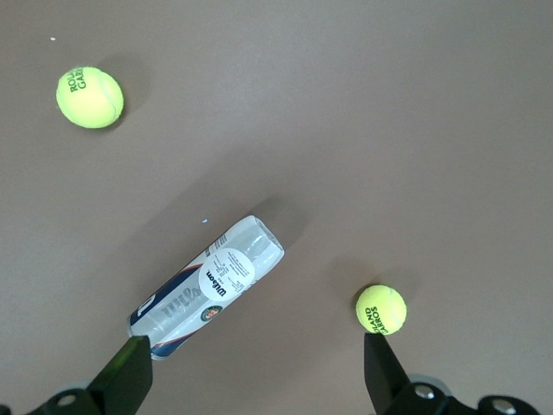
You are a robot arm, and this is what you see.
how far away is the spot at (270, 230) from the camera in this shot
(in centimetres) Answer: Around 50.2 cm.
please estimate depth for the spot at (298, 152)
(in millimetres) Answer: About 483 mm from the camera.
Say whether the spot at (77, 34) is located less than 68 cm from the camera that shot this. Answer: Yes
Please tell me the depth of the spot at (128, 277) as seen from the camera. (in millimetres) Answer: 499 mm.
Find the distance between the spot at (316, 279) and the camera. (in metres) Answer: It's 0.525 m away.
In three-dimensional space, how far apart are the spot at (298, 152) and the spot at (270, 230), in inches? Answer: Best guess: 4.4 in.
